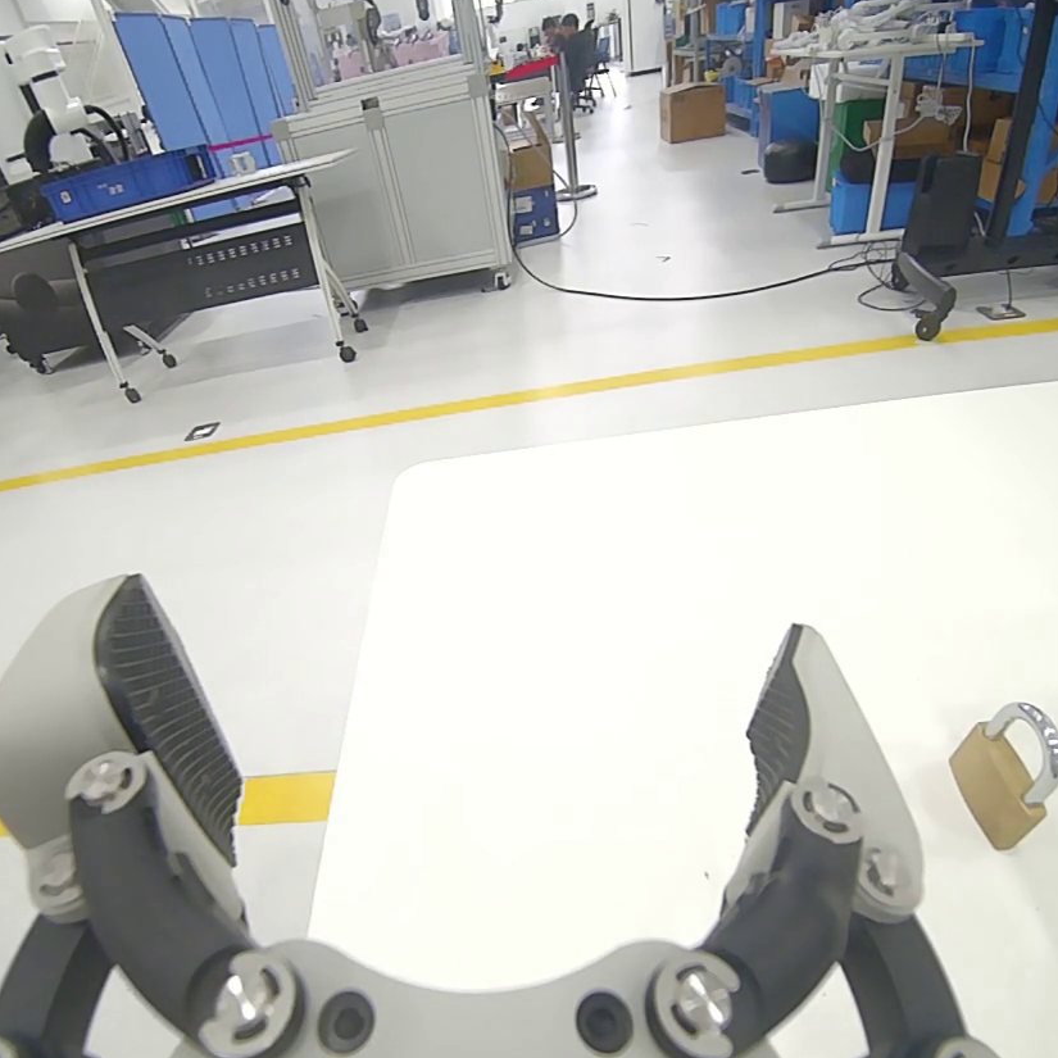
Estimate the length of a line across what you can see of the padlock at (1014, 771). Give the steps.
Physical size ≈ 4.3 cm
Edges: (983, 722), (1044, 819)
Apparent size = sqrt((1044 - 983)^2 + (819 - 722)^2) = 115 px
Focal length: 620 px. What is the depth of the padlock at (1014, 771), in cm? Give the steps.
Distance from the camera = focal length * physical size / apparent size = 620 * 4.3 / 115 = 23.2 cm
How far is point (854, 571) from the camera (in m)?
0.374
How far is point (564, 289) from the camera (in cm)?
293.7
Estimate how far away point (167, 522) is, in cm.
194.4
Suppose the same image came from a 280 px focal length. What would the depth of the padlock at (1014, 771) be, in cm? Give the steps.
Distance from the camera = focal length * physical size / apparent size = 280 * 4.3 / 115 = 10.5 cm
